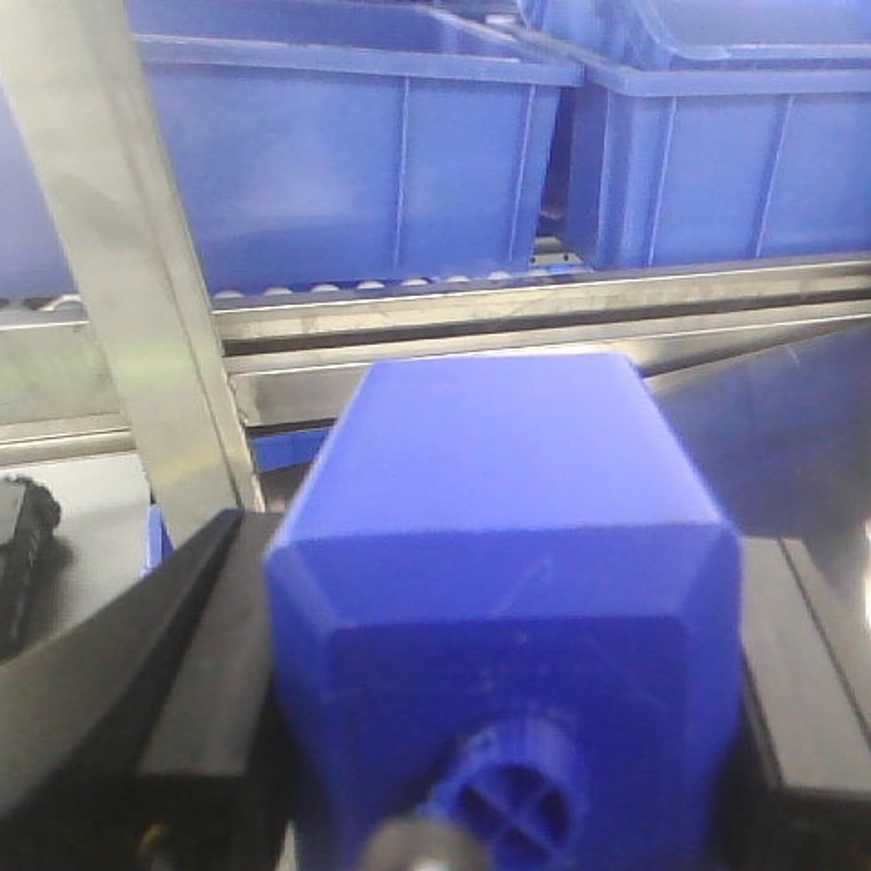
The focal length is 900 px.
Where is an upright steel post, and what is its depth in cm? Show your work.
Pixel: (131, 273)
Endpoints: (72, 273), (189, 230)
Size in the image = √((189 − 72)² + (273 − 230)²) = 125 px
Actual size ≈ 6.6 cm
Depth = focal length × actual size / size in the image = 900 × 6.6 / 125 = 47.5 cm
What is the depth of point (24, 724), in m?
0.071
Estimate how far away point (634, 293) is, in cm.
69.7
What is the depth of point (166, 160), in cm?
48.2
